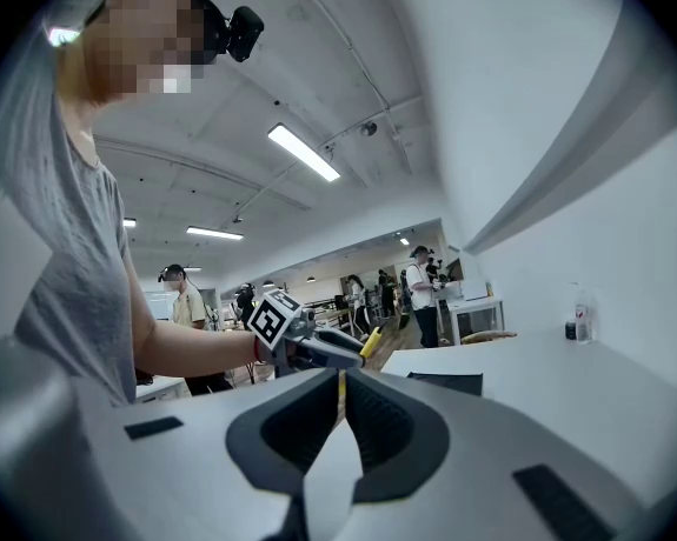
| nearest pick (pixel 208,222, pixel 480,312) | Pixel 480,312. |
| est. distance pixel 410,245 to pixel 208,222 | 5.47 m. |
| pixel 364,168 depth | 2.96 m. |
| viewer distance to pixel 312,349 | 0.25 m. |
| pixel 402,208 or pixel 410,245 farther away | Pixel 410,245. |
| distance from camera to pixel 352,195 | 3.67 m. |
